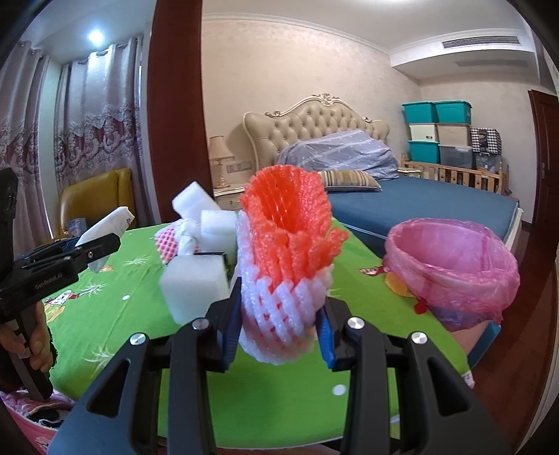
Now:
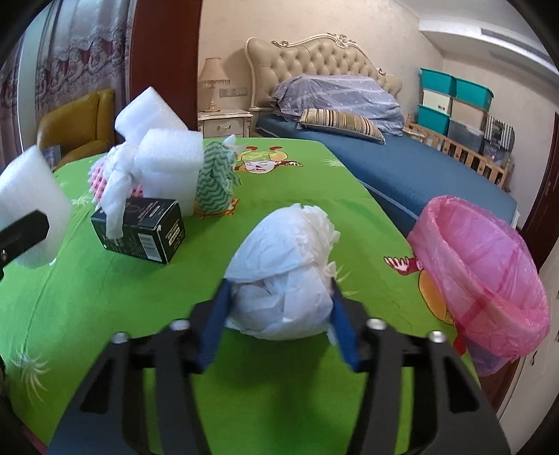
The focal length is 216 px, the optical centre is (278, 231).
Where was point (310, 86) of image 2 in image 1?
[306, 151]
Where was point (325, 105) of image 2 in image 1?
[323, 167]
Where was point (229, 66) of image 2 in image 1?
[231, 142]
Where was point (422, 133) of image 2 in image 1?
[418, 168]
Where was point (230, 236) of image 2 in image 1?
hidden
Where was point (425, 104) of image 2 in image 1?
[414, 139]
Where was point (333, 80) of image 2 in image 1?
[325, 141]
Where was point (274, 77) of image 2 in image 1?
[273, 147]
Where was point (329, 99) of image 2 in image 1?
[326, 160]
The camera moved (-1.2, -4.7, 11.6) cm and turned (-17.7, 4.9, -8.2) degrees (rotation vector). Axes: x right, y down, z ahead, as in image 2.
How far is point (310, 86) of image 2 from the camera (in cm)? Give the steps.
Match in image 1: (306, 151)
Lens distortion: too large to triangulate
Depth ≈ 139.3 cm
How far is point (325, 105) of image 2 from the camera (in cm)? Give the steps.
Match in image 1: (323, 167)
Lens distortion: too large to triangulate
Depth ≈ 144.4 cm
